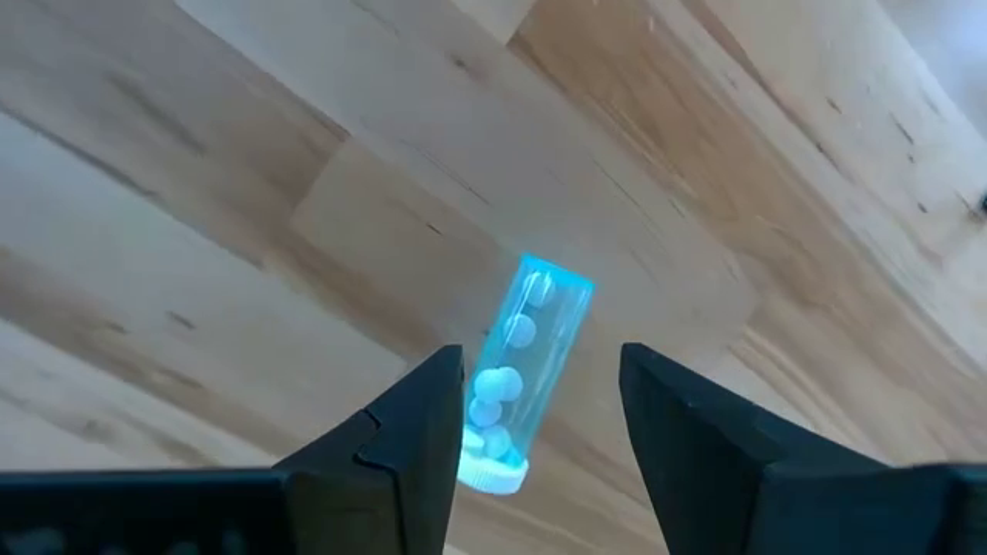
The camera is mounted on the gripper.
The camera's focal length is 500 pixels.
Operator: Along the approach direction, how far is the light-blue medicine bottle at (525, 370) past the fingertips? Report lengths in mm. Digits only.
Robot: 31
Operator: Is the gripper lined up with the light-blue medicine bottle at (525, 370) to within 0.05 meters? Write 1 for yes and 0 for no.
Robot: 1
